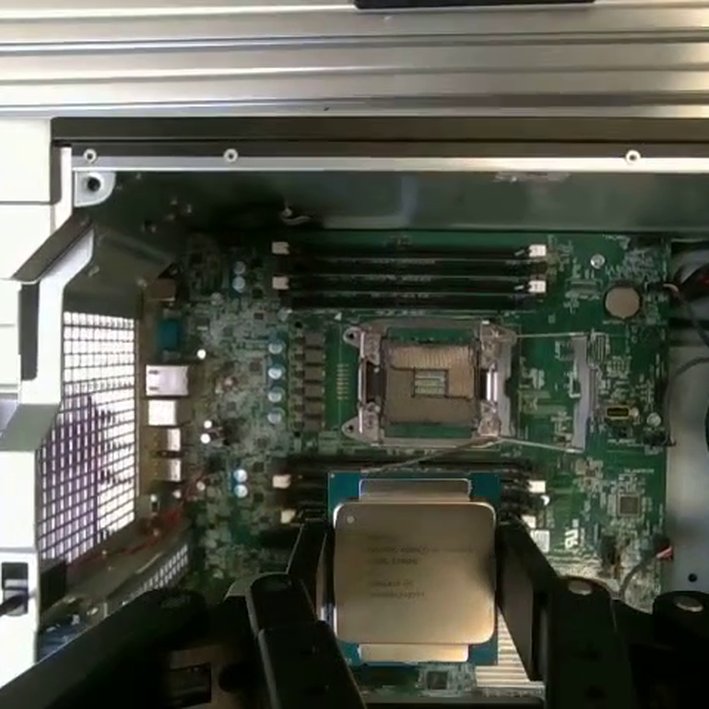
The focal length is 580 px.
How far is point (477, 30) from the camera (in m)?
0.374
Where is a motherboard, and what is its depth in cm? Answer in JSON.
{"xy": [411, 390], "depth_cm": 34.8}
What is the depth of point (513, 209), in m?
0.298
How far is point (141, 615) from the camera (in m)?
0.097
